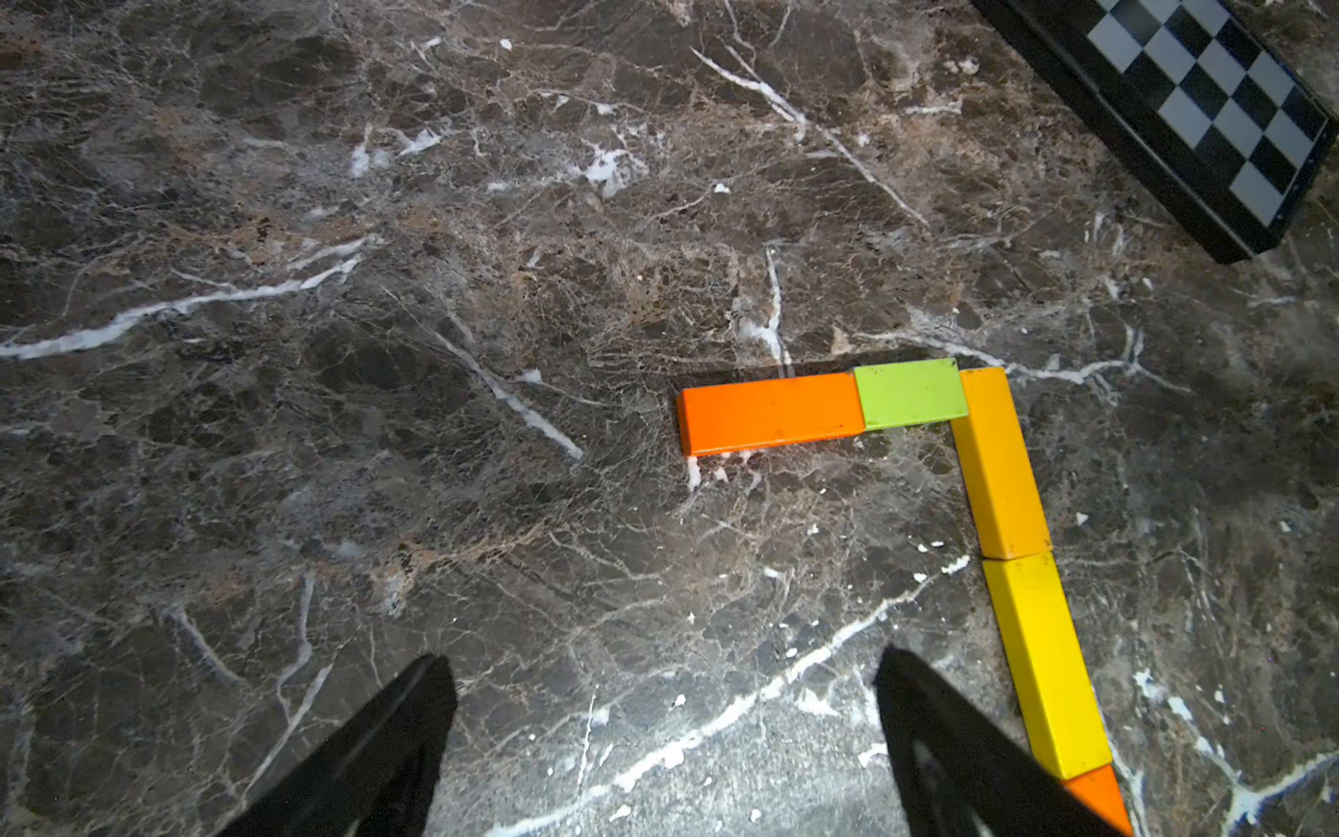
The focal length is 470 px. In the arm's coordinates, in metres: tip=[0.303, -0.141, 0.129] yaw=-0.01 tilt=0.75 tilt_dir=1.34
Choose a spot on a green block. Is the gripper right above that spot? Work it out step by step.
Green block: pixel (909, 393)
Spot straight below the gripper: (607, 600)
Error right in the image ≈ 0.147 m
Error up in the image ≈ 0.089 m
Image right, in the arm's axes = (cos(yaw), sin(yaw)) = (cos(-0.01), sin(-0.01)) = (1.000, -0.010)
Image up, in the arm's axes = (-sin(yaw), cos(yaw)) = (0.010, 1.000)
Move = error right × image right + error up × image up = 0.147 × (1.000, -0.010) + 0.089 × (0.010, 1.000) = (0.148, 0.088) m
New position = tip + move = (0.303, -0.141) + (0.148, 0.088) = (0.451, -0.053) m
Distance to move = √(0.148² + 0.088²) = 0.172 m
Lined up (within 0.02 m)? 0.172 ≥ 0.02, so no
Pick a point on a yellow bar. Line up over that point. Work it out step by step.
Yellow bar: pixel (1062, 716)
Spot straight below the gripper: (607, 600)
Error right in the image ≈ 0.210 m
Error up in the image ≈ -0.051 m
Image right, in the arm's axes = (cos(yaw), sin(yaw)) = (cos(-0.01), sin(-0.01)) = (1.000, -0.010)
Image up, in the arm's axes = (-sin(yaw), cos(yaw)) = (0.010, 1.000)
Move = error right × image right + error up × image up = 0.210 × (1.000, -0.010) + (-0.051) × (0.010, 1.000) = (0.209, -0.053) m
New position = tip + move = (0.303, -0.141) + (0.209, -0.053) = (0.512, -0.194) m
Distance to move = √(0.209² + (-0.053)²) = 0.216 m
Lined up before the move (within 0.02 m)? 0.216 ≥ 0.02, so no
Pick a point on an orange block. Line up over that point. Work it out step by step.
Orange block: pixel (760, 413)
Spot straight below the gripper: (607, 600)
Error right in the image ≈ 0.068 m
Error up in the image ≈ 0.078 m
Image right, in the arm's axes = (cos(yaw), sin(yaw)) = (cos(-0.01), sin(-0.01)) = (1.000, -0.010)
Image up, in the arm's axes = (-sin(yaw), cos(yaw)) = (0.010, 1.000)
Move = error right × image right + error up × image up = 0.068 × (1.000, -0.010) + 0.078 × (0.010, 1.000) = (0.069, 0.077) m
New position = tip + move = (0.303, -0.141) + (0.069, 0.077) = (0.372, -0.064) m
Distance to move = √(0.069² + 0.077²) = 0.103 m
Lined up before the move (within 0.02 m)? 0.103 ≥ 0.02, so no
